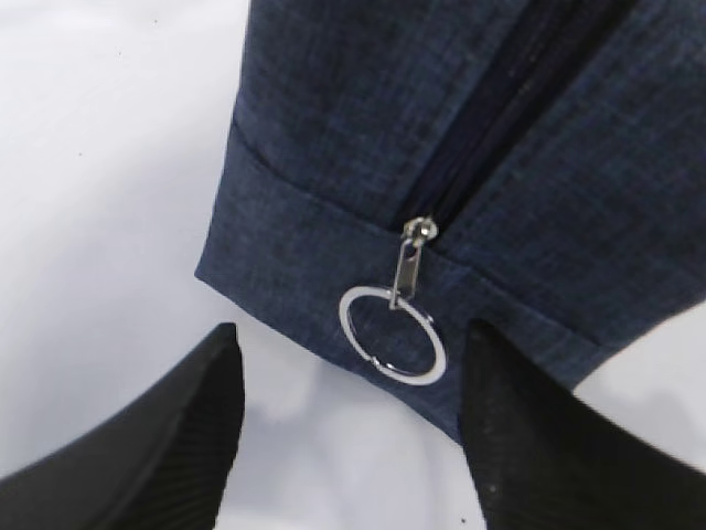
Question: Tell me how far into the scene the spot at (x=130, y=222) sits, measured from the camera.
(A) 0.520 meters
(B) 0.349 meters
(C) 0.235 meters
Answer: (C) 0.235 meters

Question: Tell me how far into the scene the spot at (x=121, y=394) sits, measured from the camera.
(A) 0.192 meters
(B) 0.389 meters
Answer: (A) 0.192 meters

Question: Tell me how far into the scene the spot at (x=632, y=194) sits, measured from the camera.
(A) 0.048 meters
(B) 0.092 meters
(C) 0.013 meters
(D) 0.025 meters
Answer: (B) 0.092 meters

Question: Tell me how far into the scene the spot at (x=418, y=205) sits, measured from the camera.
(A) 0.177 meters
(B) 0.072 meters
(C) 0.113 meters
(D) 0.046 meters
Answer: (C) 0.113 meters

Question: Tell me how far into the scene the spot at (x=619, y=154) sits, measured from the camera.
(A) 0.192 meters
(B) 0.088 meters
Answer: (B) 0.088 meters

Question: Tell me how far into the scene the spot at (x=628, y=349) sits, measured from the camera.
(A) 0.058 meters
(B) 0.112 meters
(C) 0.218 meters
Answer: (C) 0.218 meters

